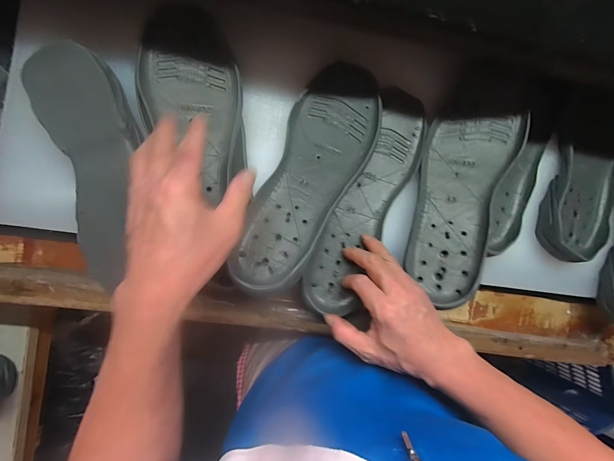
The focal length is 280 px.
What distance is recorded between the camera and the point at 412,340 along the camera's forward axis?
28.7 centimetres

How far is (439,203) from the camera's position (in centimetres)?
37.0

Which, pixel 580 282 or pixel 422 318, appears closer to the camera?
pixel 422 318

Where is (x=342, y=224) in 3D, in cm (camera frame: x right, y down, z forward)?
(4.6, -0.8, 37.1)

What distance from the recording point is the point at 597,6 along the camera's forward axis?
37.5 cm

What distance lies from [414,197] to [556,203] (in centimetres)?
20.3

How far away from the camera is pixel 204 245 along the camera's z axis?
0.214 m

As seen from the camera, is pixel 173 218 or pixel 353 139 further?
pixel 353 139

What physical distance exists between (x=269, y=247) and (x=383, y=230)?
153 millimetres

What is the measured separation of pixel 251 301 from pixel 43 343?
1.876ft

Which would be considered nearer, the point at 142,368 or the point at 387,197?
the point at 142,368

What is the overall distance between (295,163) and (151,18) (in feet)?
0.731

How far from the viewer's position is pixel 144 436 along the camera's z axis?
0.229 m

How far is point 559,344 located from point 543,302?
63mm

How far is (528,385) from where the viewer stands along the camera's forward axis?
1269mm

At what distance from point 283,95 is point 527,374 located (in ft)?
5.193

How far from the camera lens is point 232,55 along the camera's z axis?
0.347 meters

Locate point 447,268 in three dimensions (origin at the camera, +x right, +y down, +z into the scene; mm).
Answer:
(177, 47, 357)

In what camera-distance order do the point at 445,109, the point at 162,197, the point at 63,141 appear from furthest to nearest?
the point at 445,109, the point at 63,141, the point at 162,197

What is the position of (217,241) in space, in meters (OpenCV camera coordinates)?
(-0.070, 0.009, 0.221)

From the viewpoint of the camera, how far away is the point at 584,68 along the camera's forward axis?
0.392 m

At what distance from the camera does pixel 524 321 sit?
1.479ft

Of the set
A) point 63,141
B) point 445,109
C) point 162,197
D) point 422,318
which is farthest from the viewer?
point 445,109
